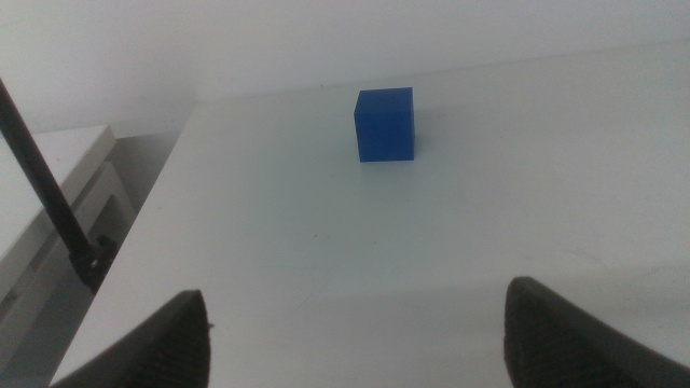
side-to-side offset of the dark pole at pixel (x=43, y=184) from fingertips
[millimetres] 254 millimeters to the left
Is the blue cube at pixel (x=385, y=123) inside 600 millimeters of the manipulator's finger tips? yes
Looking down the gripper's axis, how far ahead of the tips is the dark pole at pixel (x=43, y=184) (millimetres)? 285 millimeters
